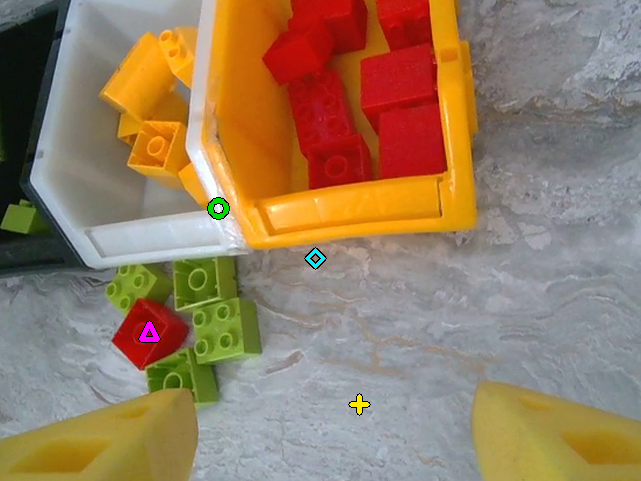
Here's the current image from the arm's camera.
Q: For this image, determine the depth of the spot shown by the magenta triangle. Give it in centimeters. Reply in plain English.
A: Roughly 27.1 cm.
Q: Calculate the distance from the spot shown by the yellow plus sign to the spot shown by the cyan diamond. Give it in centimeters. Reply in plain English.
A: 8.4 cm
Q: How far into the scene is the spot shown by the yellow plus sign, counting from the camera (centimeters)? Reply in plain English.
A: Roughly 23.3 cm from the viewpoint.
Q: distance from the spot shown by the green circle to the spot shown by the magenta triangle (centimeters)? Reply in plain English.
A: Approximately 9.3 cm.
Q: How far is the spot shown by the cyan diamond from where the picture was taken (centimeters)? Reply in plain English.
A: It's about 26.6 cm away.
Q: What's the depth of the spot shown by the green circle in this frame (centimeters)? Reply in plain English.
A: 23.8 cm from the camera.
